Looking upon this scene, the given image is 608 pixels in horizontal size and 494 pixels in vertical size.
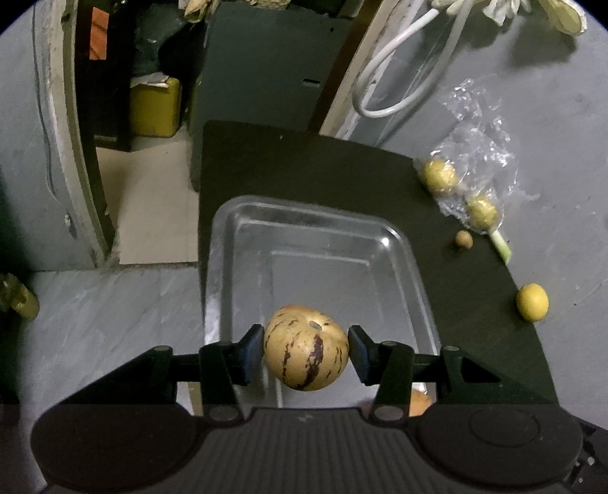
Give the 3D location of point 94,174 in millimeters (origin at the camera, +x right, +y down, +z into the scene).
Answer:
(-669, -281, 669)

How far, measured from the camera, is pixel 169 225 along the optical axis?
108.4 centimetres

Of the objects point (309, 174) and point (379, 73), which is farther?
point (379, 73)

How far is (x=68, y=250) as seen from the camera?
28.97 inches

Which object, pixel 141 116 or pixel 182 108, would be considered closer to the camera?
pixel 141 116

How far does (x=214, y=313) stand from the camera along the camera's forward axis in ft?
0.623

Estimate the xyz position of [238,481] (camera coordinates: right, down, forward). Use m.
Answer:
(-0.012, 0.038, 0.037)

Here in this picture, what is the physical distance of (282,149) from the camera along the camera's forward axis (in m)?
0.349

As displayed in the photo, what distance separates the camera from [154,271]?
0.961m

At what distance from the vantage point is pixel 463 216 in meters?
0.415

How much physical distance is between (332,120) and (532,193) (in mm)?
538

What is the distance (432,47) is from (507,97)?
245 mm

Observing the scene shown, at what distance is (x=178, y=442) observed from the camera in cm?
4.5

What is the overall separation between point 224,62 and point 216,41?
9.0 cm

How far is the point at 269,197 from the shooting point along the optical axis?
29.2cm

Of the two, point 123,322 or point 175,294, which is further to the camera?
point 175,294

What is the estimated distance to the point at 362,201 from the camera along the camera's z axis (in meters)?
0.344

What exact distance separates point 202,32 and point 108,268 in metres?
1.145

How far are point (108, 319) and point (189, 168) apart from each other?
816mm

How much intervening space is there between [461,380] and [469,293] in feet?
0.995

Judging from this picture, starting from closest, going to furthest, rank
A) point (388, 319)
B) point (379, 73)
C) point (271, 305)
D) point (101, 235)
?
point (271, 305) < point (388, 319) < point (379, 73) < point (101, 235)

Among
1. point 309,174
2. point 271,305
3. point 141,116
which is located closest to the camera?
point 271,305

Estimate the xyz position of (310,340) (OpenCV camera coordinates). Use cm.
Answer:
(0.2, 3.9, 13.9)
